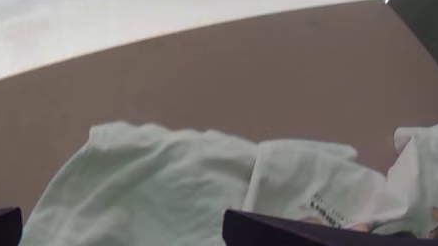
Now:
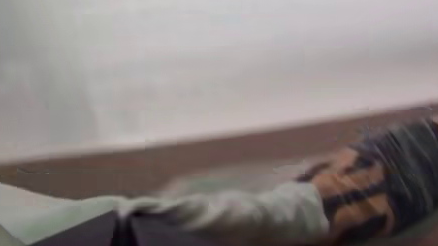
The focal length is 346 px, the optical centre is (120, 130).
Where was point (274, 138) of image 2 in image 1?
[95, 64]
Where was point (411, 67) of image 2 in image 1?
out of view
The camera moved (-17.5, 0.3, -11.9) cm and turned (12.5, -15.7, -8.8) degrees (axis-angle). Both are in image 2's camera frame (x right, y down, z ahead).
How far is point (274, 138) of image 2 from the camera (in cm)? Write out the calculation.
Match in image 1: (95, 64)
Lens distortion: too large to triangulate
Depth by eye ≈ 57.0 cm
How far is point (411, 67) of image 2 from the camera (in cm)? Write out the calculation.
Match in image 1: out of view, so can't triangulate
Depth by eye ≈ 57.9 cm
